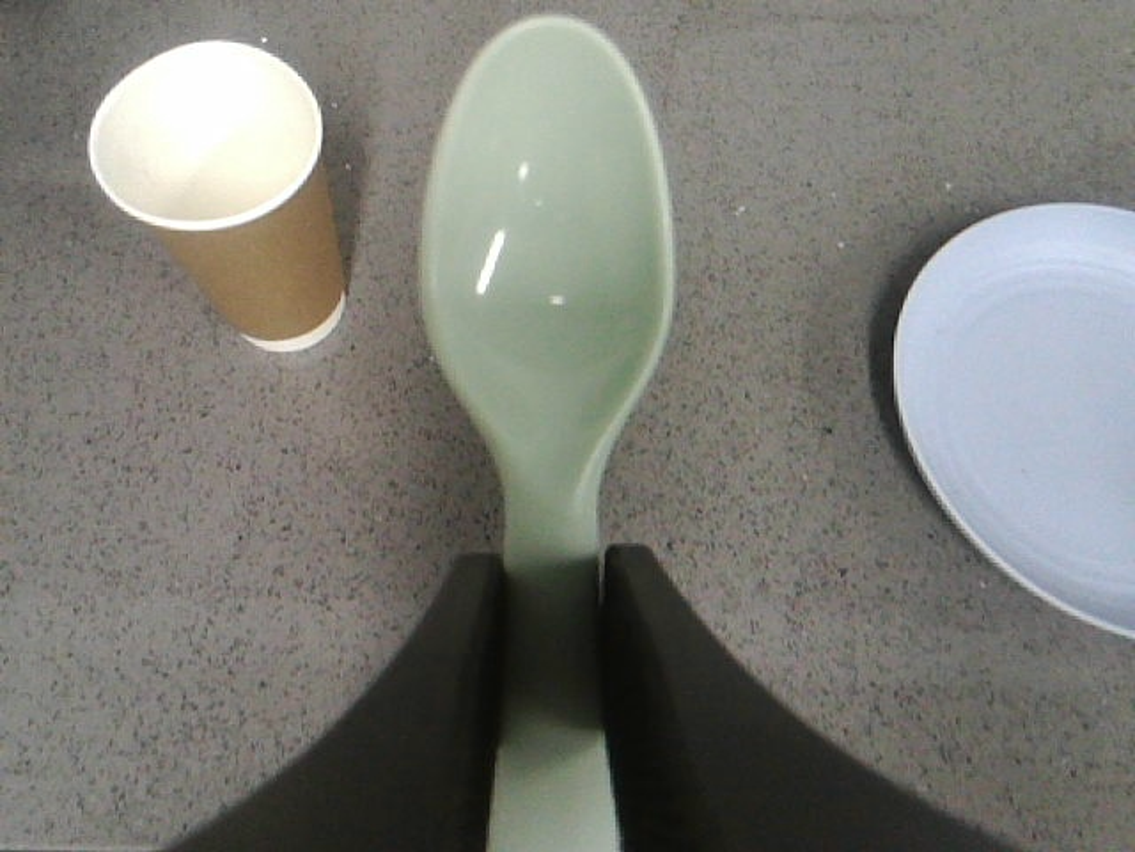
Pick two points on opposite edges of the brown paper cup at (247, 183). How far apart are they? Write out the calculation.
Real size ≈ 7.8 cm
Edges: (174, 254), (319, 116)
Size in the image = √((319 − 174)² + (254 − 116)²) = 200 px
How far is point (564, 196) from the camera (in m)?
0.133
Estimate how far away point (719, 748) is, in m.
0.071
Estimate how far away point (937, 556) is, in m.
0.412
